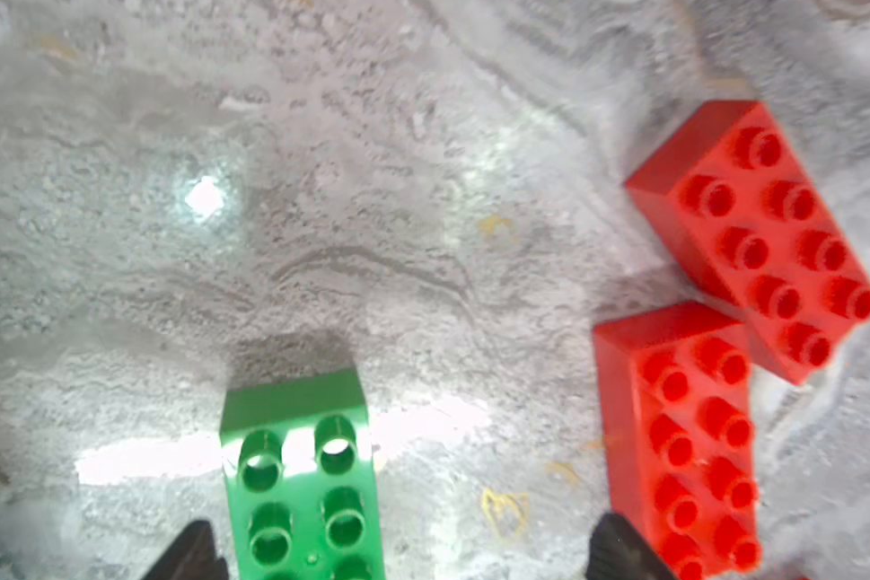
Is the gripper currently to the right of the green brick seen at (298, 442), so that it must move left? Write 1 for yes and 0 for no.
1
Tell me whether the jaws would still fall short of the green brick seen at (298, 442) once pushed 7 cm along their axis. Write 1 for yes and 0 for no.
0
